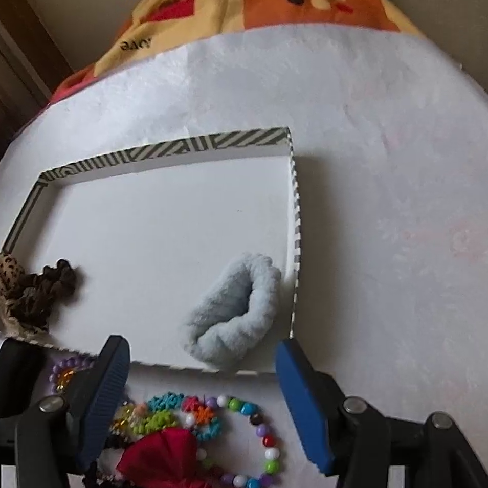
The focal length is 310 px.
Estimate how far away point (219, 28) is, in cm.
35.8
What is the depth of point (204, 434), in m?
0.188
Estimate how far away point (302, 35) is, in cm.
31.6
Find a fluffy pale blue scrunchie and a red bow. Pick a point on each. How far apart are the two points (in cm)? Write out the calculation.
Fluffy pale blue scrunchie: at (232, 318), depth ≈ 20.3 cm
Red bow: at (161, 461), depth ≈ 17.0 cm
Difference in the image plane ≈ 10.2 cm
Depth difference = 20.3 - 17.0 = 3.3 cm
Straight-line distance = √(difference in the image plane² + depth difference²) = √(10.2² + 3.3²) = 10.7 cm
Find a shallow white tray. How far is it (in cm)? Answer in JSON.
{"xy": [163, 216], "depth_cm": 30.9}
